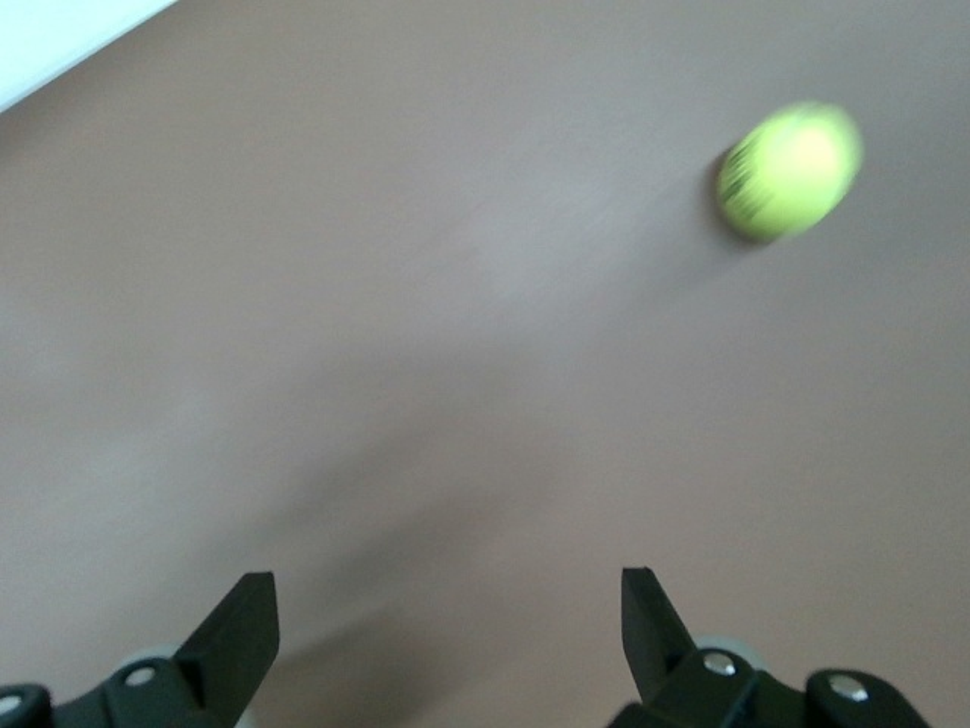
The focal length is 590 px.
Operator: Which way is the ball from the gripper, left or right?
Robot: right
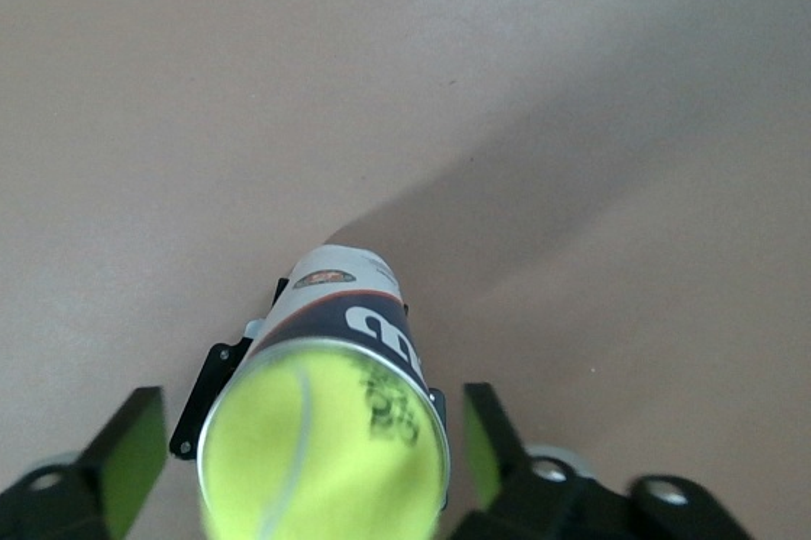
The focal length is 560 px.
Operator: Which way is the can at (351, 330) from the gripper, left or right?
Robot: right
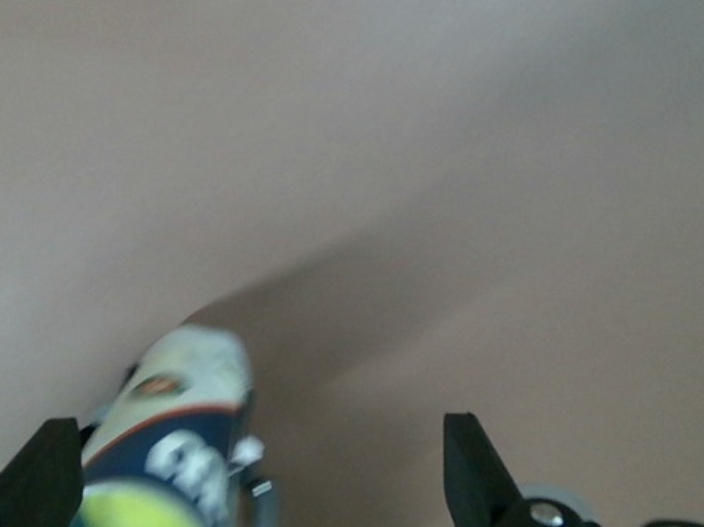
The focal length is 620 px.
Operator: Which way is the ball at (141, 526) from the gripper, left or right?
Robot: left
